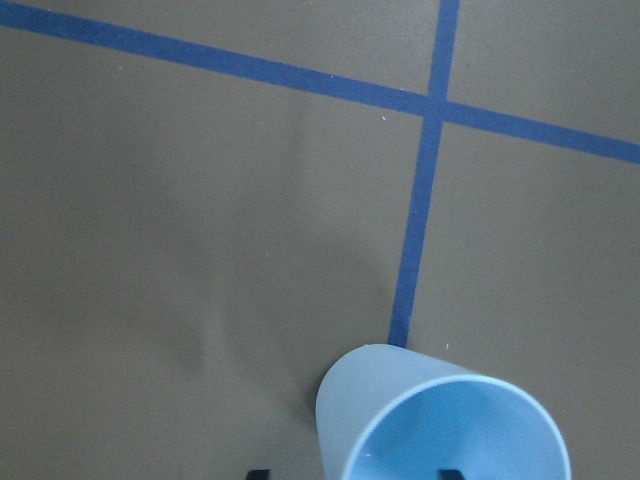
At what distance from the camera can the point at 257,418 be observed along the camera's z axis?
0.695ft

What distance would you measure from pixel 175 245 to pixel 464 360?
14.9cm

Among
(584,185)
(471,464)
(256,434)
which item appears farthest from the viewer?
(584,185)

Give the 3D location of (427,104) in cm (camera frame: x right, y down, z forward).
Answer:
(5.1, -6.6, 22.1)

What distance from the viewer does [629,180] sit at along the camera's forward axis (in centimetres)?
24.4

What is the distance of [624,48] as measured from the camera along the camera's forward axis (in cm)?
24.0

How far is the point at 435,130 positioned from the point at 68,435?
213 mm

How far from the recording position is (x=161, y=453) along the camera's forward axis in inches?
8.06

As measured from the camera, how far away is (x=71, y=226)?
194 millimetres

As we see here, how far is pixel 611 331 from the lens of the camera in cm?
24.5

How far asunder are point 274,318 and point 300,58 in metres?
0.118

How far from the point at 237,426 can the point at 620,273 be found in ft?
0.690

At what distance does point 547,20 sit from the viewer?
0.231 metres

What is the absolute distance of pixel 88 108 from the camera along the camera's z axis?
0.635ft

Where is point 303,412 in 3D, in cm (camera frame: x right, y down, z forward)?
(-0.8, 7.9, 21.6)

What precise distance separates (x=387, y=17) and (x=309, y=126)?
6.3cm

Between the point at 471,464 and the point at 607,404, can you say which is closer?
the point at 471,464

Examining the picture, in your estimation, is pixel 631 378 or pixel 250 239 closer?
pixel 250 239

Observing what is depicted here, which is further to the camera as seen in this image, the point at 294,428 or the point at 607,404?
the point at 607,404

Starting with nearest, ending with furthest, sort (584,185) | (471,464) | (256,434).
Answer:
(471,464) → (256,434) → (584,185)

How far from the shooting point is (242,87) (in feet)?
0.672

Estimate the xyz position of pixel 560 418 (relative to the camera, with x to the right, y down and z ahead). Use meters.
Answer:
(0.126, 0.092, 0.242)

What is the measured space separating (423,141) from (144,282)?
0.469ft
